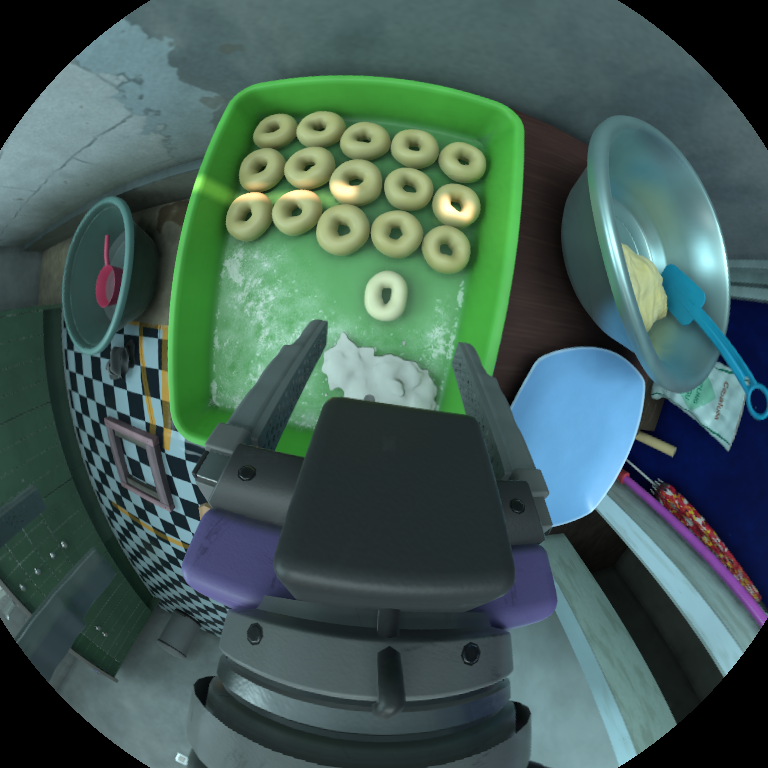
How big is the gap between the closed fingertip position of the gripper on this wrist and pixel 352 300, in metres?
0.12

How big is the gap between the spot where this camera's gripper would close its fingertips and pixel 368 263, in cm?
13.3

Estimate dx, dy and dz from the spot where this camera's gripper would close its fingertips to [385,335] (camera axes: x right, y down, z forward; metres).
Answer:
(-0.003, -0.024, 0.108)

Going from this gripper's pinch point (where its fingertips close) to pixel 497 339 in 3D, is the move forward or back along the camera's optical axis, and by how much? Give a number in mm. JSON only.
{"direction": "forward", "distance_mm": 52}

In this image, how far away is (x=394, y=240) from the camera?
23.2cm

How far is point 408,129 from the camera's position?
197 millimetres

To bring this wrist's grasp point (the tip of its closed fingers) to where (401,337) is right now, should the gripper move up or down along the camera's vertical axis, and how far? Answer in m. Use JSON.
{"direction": "up", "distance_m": 0.022}

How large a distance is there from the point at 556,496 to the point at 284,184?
547mm

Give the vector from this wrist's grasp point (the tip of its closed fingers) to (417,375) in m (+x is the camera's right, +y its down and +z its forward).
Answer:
(0.030, 0.017, 0.110)

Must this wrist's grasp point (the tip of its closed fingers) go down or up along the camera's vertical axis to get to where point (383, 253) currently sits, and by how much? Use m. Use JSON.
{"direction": "up", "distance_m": 0.102}

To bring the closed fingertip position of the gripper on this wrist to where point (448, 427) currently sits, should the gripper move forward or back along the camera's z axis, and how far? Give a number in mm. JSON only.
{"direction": "back", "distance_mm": 119}

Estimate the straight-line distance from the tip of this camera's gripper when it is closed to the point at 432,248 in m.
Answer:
0.13

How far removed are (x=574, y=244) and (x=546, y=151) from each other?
0.17m

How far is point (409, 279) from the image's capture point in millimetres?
260

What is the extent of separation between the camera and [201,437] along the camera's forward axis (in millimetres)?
248

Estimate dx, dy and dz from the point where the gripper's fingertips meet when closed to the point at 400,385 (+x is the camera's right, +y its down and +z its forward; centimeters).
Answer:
(1.2, 2.7, 10.9)

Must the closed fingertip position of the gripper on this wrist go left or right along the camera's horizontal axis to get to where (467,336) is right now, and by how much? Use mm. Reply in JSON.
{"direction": "right", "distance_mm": 77}

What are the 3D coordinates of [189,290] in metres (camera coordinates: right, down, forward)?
(-0.204, -0.098, 0.222)

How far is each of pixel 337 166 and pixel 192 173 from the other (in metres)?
0.50

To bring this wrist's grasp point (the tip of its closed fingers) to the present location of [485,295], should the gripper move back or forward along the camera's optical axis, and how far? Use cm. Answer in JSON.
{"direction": "forward", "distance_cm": 6.2}
